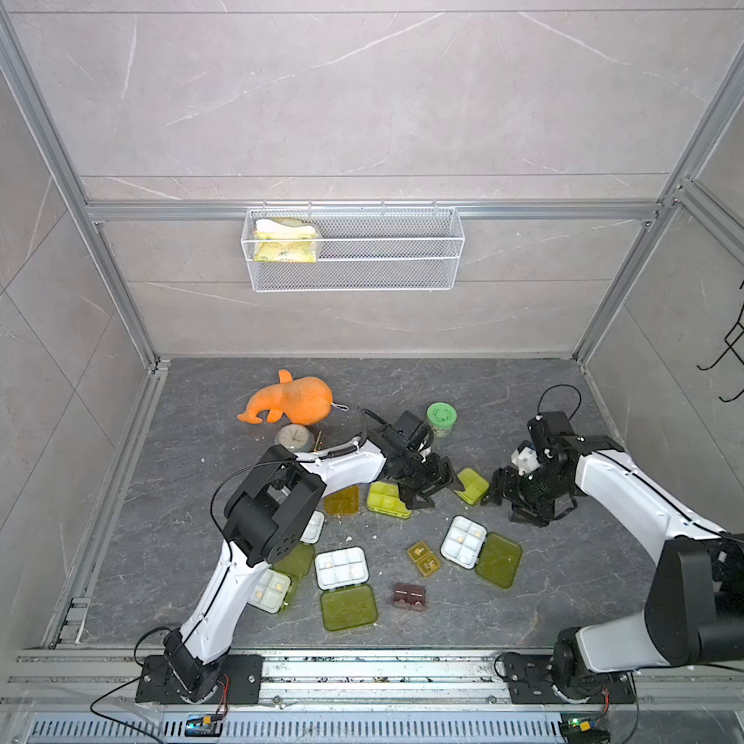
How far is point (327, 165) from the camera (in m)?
0.88
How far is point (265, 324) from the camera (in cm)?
117.7
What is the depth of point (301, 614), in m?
0.82
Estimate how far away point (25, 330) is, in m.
0.79
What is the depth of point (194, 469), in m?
1.02
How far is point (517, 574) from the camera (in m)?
0.86
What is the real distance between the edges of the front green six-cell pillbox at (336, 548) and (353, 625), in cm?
14.0
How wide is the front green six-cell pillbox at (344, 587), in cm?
9.3
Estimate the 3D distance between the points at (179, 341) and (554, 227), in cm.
96.4
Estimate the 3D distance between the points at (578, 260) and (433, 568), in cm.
76.7
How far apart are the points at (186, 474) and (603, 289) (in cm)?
108.5
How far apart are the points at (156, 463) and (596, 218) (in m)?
1.10
